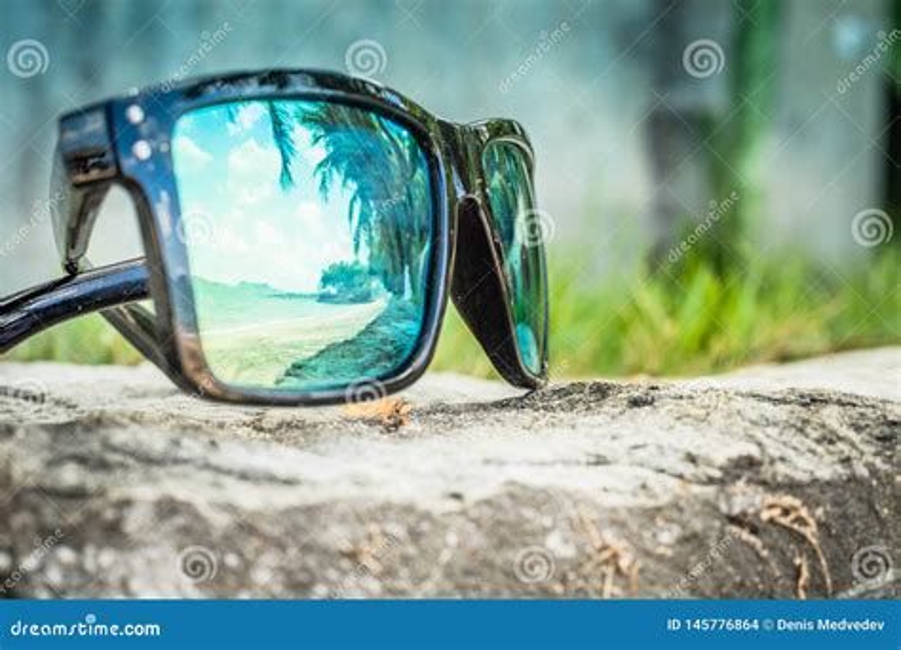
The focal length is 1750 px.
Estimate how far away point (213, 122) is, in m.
0.248
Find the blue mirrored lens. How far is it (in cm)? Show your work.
Pixel: (305, 242)
Opposite edges: (270, 101), (339, 386)
Span in pixels = sqrt((339 - 270)^2 + (386 - 101)^2) = 293 px
True span: about 4.3 cm
Distance from the camera = focal length * true span / span in pixels = 1750 * 4.3 / 293 = 25.7 cm
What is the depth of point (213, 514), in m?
0.220
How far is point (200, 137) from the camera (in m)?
0.246
